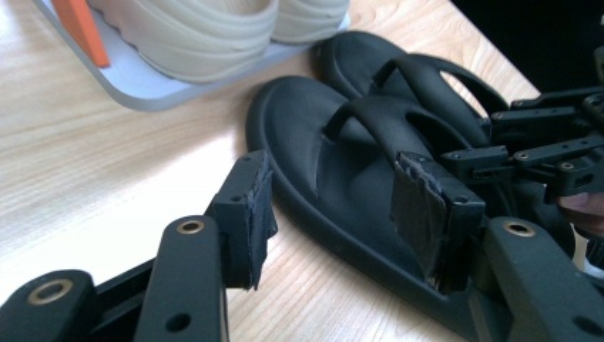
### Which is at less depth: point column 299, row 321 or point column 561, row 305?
point column 561, row 305

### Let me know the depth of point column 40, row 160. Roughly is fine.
approx. 0.15 m

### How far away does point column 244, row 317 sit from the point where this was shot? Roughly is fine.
approx. 0.16 m

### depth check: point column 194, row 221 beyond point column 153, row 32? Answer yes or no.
no

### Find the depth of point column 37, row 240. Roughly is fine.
approx. 0.14 m

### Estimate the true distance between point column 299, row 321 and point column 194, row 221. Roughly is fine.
approx. 0.12 m

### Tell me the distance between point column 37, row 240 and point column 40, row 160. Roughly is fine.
approx. 0.04 m

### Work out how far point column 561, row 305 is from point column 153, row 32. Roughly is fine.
approx. 0.20 m

